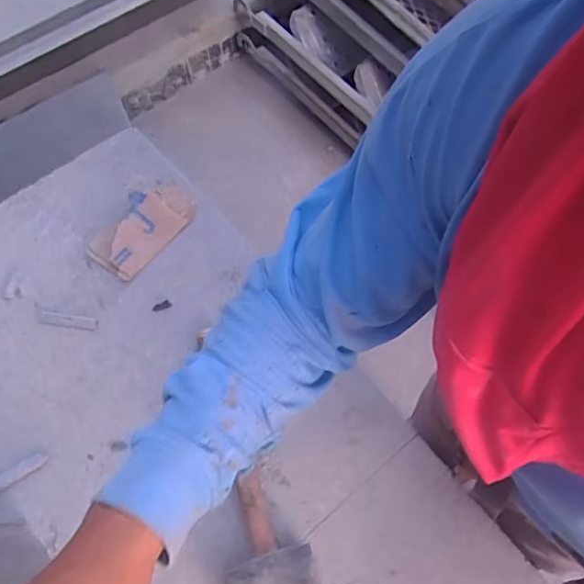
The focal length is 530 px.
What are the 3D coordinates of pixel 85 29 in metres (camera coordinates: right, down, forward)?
(-0.568, -0.722, 1.461)

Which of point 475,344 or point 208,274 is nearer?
point 475,344

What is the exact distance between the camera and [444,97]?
9.87 inches

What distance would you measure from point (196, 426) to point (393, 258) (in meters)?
0.160

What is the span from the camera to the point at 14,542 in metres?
0.564

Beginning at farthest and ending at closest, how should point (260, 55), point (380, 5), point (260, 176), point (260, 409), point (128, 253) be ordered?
point (260, 55), point (260, 176), point (380, 5), point (128, 253), point (260, 409)

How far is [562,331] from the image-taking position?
0.218 meters

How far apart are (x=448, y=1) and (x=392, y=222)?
1312 mm

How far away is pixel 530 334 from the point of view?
23.2 cm

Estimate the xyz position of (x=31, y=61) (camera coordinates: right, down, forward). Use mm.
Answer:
(-687, -610, 1401)

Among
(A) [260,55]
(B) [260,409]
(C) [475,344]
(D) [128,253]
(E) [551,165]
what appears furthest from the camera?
(A) [260,55]

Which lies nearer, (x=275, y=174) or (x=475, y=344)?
(x=475, y=344)

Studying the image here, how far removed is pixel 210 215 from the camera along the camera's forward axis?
0.801 metres

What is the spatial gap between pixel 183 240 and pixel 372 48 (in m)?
1.304

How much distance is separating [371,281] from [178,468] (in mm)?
164

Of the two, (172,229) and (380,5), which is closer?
(172,229)

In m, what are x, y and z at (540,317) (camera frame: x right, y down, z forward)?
(0.105, 0.011, 0.225)

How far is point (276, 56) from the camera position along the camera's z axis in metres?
1.887

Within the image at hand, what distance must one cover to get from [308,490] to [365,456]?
0.083 m

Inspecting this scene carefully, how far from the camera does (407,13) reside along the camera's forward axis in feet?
4.773

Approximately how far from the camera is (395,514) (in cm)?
63.5

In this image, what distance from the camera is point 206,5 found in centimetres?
180.1

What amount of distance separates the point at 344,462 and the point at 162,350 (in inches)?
10.90
